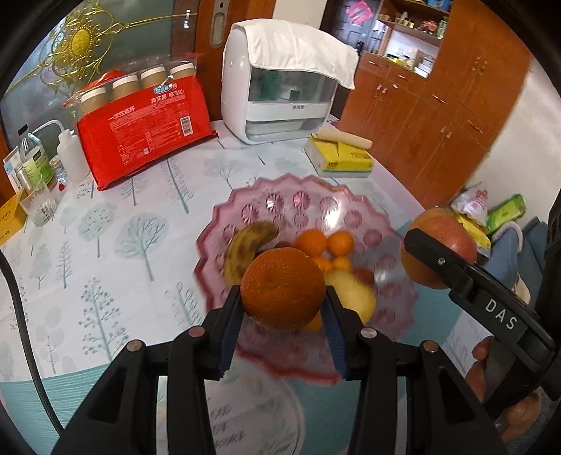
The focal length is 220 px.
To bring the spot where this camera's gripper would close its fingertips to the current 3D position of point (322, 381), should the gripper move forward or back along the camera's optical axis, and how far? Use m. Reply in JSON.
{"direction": "forward", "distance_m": 0.027}

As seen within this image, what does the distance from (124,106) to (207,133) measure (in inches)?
8.16

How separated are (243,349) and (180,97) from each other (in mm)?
451

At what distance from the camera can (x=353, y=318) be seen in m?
0.082

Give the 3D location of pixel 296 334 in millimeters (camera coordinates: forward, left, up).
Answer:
(223, -20, -109)

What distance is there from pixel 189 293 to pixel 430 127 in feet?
6.154

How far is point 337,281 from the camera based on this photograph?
0.221 meters

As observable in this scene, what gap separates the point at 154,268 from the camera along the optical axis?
0.858 feet

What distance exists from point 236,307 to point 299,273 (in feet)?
0.109

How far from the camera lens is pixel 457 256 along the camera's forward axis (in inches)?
3.80

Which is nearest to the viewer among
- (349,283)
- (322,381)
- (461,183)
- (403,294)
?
(322,381)

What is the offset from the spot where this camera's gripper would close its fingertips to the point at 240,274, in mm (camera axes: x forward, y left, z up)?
(81, 39, -2)

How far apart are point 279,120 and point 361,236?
0.323 meters

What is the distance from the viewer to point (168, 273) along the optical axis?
262 millimetres

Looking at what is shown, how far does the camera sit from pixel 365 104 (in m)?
1.653

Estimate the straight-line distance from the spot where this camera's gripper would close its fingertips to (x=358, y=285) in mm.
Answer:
118

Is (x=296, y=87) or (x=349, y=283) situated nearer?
(x=349, y=283)

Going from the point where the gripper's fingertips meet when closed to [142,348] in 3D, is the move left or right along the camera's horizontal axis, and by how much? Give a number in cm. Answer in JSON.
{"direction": "left", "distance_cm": 5.0}

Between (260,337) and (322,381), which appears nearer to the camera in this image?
(322,381)

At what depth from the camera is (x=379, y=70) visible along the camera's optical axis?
52.40 inches

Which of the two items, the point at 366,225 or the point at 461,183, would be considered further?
the point at 461,183

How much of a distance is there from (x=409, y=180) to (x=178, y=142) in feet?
6.054

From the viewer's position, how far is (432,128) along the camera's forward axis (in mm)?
1212

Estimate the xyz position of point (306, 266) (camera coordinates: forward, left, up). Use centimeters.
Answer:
(10.3, -1.3, -1.4)

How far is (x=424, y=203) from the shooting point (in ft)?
5.041

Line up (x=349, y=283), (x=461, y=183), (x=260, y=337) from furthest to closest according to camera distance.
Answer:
(x=461, y=183) > (x=349, y=283) > (x=260, y=337)

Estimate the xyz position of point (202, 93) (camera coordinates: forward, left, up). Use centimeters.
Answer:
(37.5, 16.9, 31.8)
